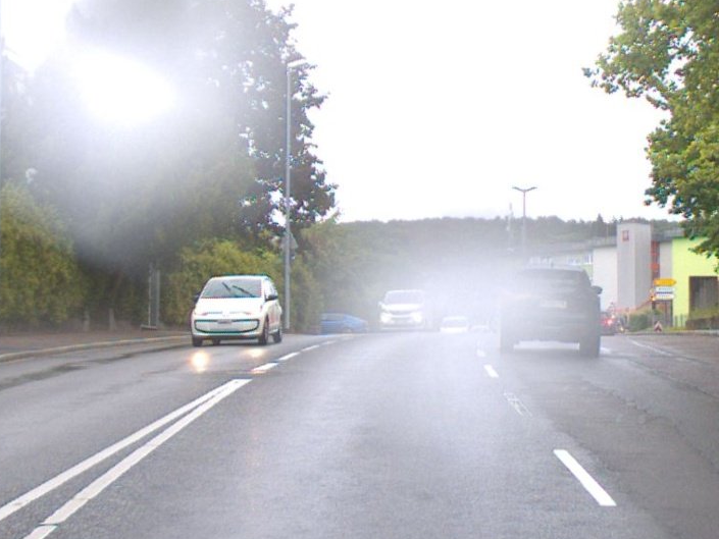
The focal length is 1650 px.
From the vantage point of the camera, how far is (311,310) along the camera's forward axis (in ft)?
255

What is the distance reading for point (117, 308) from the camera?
159 feet

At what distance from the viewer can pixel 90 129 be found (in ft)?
147

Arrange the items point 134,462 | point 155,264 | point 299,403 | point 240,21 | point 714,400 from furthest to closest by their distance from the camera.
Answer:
point 240,21 > point 155,264 > point 714,400 > point 299,403 > point 134,462

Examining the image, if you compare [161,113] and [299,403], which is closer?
[299,403]

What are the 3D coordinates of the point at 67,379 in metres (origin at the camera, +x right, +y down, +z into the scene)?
(-3.54, 1.27, 20.11)

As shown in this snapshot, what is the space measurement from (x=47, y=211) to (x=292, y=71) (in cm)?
3127

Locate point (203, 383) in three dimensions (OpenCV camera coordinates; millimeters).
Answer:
(-1841, 1281, 19488)

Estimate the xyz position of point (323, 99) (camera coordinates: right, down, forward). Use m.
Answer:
(-1.57, -7.20, 72.99)

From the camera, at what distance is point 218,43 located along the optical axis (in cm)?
6987

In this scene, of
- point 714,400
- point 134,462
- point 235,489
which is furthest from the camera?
point 714,400

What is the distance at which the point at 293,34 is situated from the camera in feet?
234

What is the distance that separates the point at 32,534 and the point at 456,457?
4.05m

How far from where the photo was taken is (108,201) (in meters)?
42.6

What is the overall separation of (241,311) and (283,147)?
115 ft

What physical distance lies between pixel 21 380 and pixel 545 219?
11779 millimetres

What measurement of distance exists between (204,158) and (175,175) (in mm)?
3144

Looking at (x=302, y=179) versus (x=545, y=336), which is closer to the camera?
(x=545, y=336)

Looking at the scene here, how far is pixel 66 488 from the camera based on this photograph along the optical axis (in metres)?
10.3

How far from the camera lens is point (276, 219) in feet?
241

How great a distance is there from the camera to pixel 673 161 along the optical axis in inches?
2045

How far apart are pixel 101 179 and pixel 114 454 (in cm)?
3169

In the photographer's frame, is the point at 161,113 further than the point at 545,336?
Yes
